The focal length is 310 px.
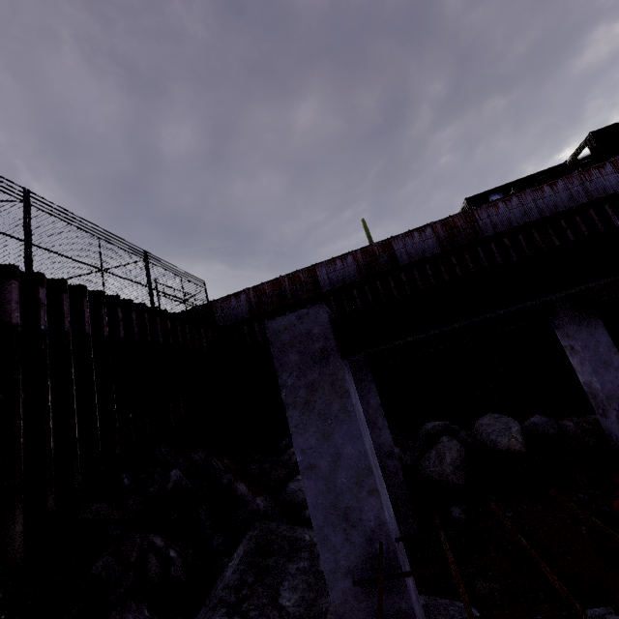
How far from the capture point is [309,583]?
199 inches

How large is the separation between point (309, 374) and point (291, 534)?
4.96 m

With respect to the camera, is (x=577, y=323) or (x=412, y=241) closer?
(x=577, y=323)

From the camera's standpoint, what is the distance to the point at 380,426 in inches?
283

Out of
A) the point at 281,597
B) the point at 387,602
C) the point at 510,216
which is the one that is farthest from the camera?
the point at 510,216

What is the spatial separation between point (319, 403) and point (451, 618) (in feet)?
13.0

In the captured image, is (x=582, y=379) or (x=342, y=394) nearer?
(x=342, y=394)

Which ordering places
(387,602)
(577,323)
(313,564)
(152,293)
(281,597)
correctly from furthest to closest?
(152,293), (577,323), (313,564), (281,597), (387,602)

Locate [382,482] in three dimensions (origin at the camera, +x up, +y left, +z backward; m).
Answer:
(-1.61, -0.68, -2.88)

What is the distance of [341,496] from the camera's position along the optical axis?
253cm

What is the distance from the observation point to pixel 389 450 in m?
7.05

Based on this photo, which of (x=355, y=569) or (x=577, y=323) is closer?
(x=355, y=569)

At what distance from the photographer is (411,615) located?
226cm

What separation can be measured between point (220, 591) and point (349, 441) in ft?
13.8

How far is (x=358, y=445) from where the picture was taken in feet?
8.45

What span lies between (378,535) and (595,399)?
7051mm

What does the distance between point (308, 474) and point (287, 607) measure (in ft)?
12.0

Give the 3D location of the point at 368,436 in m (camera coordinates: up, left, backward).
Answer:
(-1.20, -0.55, -2.93)

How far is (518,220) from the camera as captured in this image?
14.2m

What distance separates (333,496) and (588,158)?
77.2 ft

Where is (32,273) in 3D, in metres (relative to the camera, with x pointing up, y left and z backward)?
(0.76, 5.84, -6.52)

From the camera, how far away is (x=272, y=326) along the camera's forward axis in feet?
9.73

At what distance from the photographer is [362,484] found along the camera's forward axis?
2.51 m
